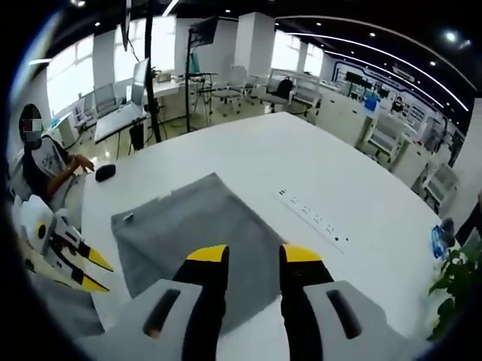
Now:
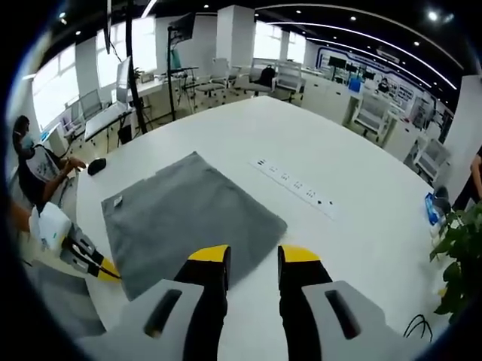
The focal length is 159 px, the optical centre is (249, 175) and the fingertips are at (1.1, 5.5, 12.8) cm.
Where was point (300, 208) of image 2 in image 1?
[318, 245]
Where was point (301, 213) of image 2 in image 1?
[319, 249]
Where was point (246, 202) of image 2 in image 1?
[268, 236]
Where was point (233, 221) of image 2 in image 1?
[254, 256]
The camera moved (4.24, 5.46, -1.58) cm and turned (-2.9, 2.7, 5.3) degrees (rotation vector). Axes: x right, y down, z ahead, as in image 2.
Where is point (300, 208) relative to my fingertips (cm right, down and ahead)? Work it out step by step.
Match in image 1: (318, 245)
Lens distortion: too large to triangulate
Depth ≈ 35.8 cm
Right of the camera ≈ 11.9 cm
Down from the camera ≈ 7.9 cm
Offset = (right, down, depth) - fingertips = (11.9, 7.9, 35.8) - (1.1, 5.5, 12.8) = (10.8, 2.4, 23.0) cm
Between the fingers? no
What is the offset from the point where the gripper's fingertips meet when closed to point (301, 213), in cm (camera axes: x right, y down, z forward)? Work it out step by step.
Match in image 1: (319, 249)
Lens distortion: too large to triangulate
Depth ≈ 34.8 cm
Right of the camera ≈ 12.0 cm
Down from the camera ≈ 8.8 cm
Offset = (right, down, depth) - fingertips = (12.0, 8.8, 34.8) - (1.1, 5.5, 12.8) = (10.9, 3.3, 22.0) cm
Between the fingers? no
